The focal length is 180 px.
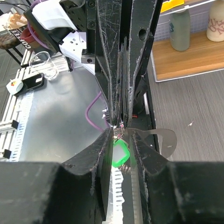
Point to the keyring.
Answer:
[123,126]

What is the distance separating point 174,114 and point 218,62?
0.747ft

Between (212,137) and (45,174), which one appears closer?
(45,174)

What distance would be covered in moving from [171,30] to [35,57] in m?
0.640

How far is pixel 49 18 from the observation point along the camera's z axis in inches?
16.12

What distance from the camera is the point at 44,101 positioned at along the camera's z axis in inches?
29.20

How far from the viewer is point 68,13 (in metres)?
0.302

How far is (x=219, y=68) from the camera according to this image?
56.1 cm

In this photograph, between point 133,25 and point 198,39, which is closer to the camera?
point 133,25

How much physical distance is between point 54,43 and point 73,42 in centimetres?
5.1

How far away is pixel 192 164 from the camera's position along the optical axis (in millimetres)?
34

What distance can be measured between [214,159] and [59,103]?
556 millimetres

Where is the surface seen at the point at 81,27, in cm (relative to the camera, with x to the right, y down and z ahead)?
(-4.9, -14.0, 30.3)

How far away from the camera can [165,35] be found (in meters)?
0.673

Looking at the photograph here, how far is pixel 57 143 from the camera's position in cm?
62.4

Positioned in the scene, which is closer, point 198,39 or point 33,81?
point 198,39

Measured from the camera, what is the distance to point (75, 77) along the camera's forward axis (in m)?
0.755

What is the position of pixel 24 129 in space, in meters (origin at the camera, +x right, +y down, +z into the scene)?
(-0.323, 0.067, 0.699)
